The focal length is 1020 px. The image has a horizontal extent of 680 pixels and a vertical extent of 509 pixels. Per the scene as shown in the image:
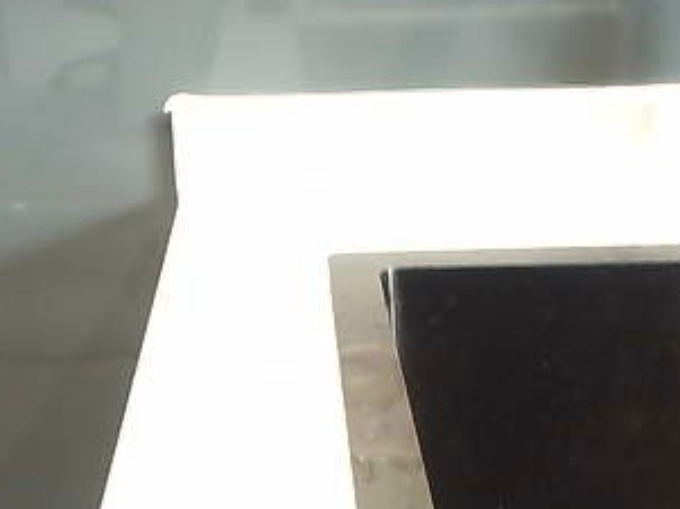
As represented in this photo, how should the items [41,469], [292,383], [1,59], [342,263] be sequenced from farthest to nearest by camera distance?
[41,469]
[1,59]
[342,263]
[292,383]

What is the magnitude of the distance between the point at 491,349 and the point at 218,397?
176mm

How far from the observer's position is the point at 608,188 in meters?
0.624

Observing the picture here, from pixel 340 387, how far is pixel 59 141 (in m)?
0.307

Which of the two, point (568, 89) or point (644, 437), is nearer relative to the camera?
point (644, 437)

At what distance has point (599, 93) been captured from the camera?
2.039ft

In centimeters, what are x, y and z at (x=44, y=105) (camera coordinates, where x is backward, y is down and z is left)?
(-61.1, -9.0, 17.9)

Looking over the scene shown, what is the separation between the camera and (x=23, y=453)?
70.0 centimetres

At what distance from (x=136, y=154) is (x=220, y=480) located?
13.01 inches

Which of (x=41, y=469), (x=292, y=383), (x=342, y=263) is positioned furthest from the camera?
(x=41, y=469)

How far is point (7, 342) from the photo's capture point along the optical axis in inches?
26.26

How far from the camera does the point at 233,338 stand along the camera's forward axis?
1.446ft

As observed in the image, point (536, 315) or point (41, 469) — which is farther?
point (41, 469)

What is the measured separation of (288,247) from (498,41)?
191 mm

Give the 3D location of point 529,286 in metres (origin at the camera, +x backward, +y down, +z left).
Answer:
(-0.509, 0.015, -0.093)

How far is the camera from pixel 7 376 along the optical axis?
26.63 inches

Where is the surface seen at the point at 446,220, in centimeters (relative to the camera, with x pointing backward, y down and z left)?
(-57.9, -1.9, -5.9)

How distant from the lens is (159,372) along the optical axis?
411 millimetres

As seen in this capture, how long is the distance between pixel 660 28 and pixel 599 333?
0.212 meters

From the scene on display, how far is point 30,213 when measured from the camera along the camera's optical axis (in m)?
0.636

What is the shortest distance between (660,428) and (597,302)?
0.080 meters

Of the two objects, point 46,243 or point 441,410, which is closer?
point 441,410

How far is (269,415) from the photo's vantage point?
14.90 inches
